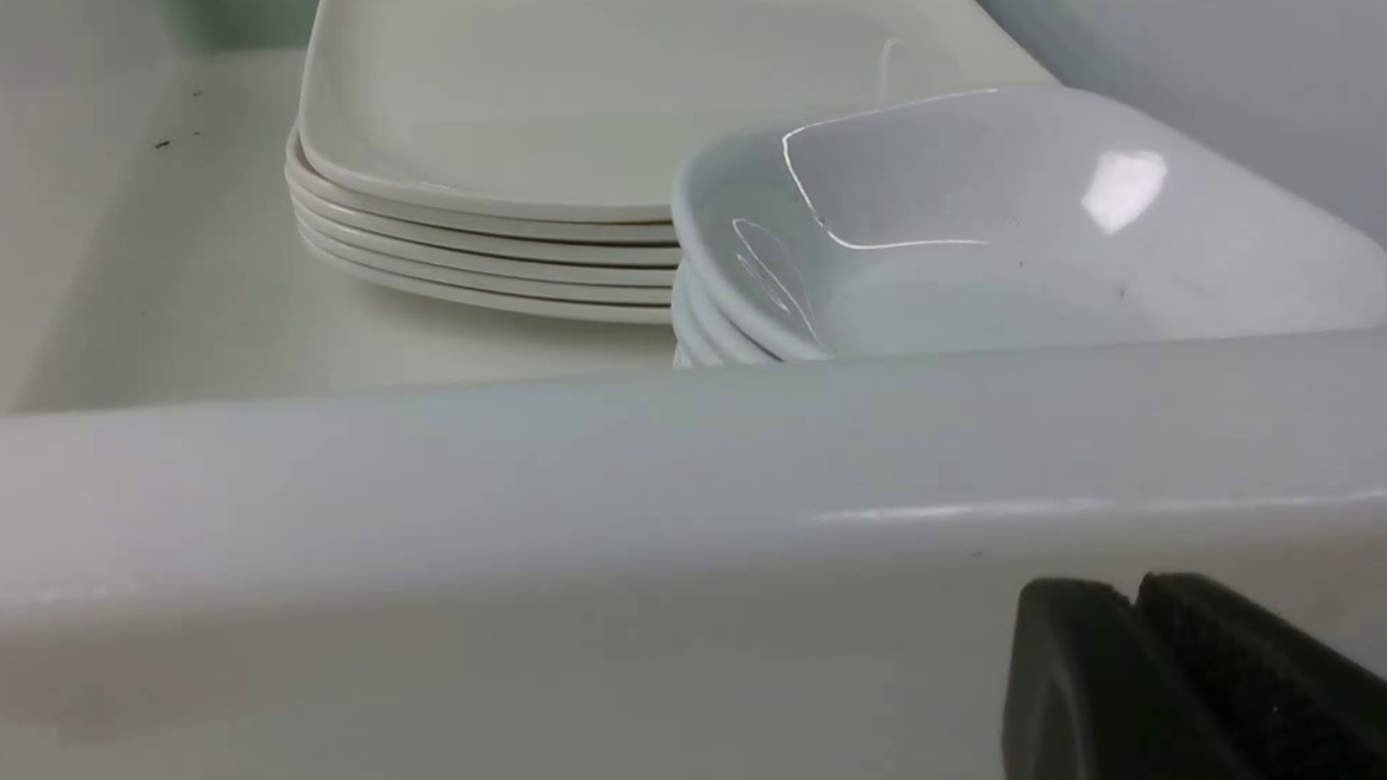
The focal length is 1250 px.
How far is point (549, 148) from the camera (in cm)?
43.0
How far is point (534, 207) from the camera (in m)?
0.351
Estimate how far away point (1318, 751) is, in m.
0.082
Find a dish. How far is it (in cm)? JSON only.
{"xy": [1006, 217], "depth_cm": 29.4}
